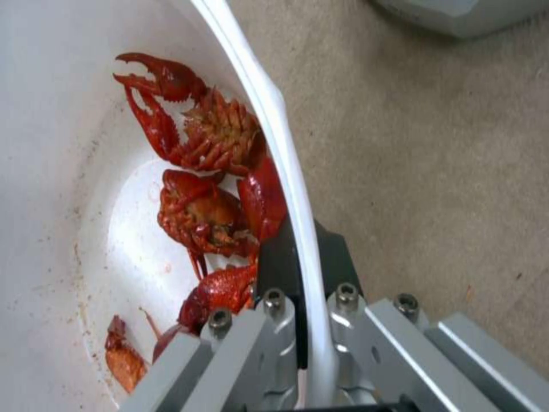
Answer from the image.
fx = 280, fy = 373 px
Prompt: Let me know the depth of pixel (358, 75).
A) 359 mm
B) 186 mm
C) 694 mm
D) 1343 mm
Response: C

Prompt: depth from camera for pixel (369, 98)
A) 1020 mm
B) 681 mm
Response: B

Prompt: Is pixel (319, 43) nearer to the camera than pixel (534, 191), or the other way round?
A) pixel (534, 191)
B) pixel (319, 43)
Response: A

